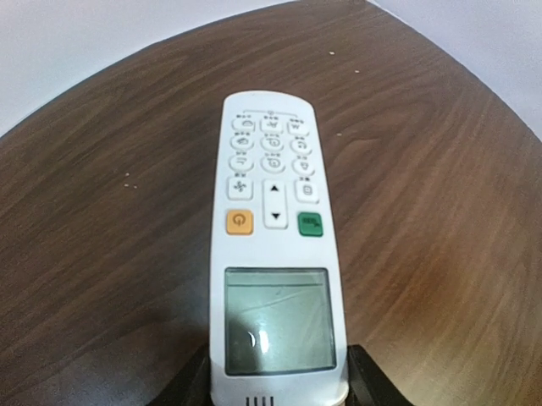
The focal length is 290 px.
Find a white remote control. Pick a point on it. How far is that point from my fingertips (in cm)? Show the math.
Where the fingertips would meet: pixel (281, 359), depth ≈ 9.3 cm
White remote control: pixel (277, 342), depth ≈ 8.5 cm
Ahead = object depth - fingertip depth = 8.5 - 9.3 = -0.8 cm
Right of the fingertips ≈ -0.1 cm
Down from the fingertips ≈ -1.1 cm
Total distance = √(ahead² + right² + down²) = √((-0.8)² + (-0.1)² + (-1.1)²) = 1.4 cm
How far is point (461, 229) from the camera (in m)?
0.201
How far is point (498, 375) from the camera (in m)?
0.151
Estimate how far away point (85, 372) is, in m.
0.123
